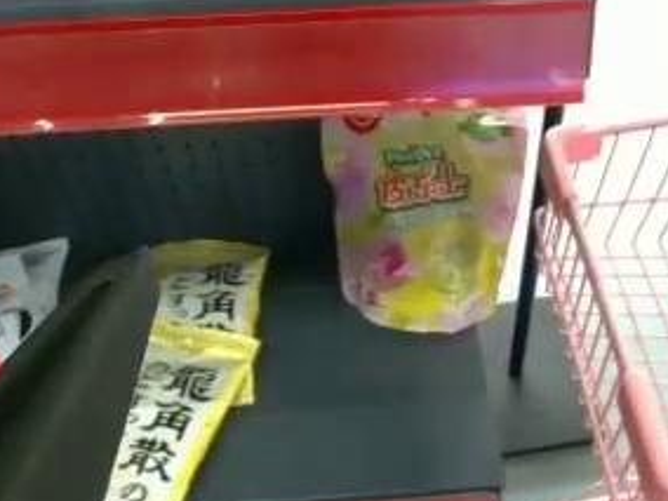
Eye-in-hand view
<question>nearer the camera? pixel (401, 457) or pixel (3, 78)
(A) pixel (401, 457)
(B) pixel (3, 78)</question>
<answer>B</answer>
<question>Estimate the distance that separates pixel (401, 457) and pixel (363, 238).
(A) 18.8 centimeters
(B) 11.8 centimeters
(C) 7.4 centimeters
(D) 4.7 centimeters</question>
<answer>A</answer>
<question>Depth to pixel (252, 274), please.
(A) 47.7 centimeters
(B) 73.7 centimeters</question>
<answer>B</answer>
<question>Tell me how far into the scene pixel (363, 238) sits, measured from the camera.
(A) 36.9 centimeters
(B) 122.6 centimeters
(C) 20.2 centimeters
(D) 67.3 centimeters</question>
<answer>D</answer>
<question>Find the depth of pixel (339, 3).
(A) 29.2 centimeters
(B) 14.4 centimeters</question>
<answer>A</answer>
